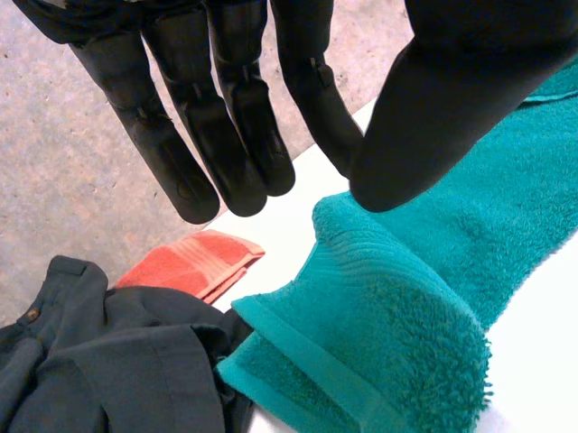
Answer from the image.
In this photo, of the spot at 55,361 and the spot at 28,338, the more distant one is the spot at 28,338.
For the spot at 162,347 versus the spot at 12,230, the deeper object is the spot at 12,230.
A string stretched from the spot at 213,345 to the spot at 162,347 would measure 3.2 cm.
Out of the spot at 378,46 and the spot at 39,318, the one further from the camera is the spot at 378,46.
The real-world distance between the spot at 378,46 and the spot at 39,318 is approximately 73.9 cm.
